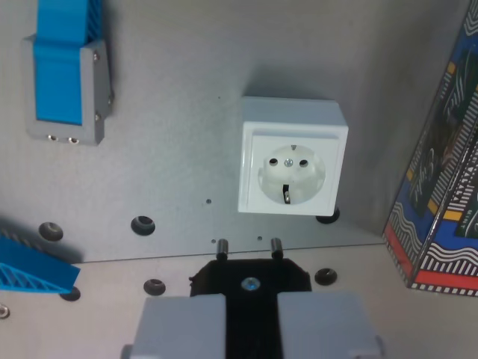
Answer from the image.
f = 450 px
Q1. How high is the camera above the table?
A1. 28.8 cm

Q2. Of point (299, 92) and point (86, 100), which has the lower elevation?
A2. point (299, 92)

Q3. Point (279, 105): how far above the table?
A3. 1.5 cm

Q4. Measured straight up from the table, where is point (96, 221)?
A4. 0.0 cm

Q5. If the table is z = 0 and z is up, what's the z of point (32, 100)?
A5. 3.9 cm

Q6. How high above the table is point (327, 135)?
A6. 4.7 cm

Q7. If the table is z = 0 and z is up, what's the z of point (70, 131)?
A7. 3.9 cm

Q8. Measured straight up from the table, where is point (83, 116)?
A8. 4.0 cm

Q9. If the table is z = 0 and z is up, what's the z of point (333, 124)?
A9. 4.3 cm

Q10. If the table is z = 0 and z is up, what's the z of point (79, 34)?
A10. 3.1 cm

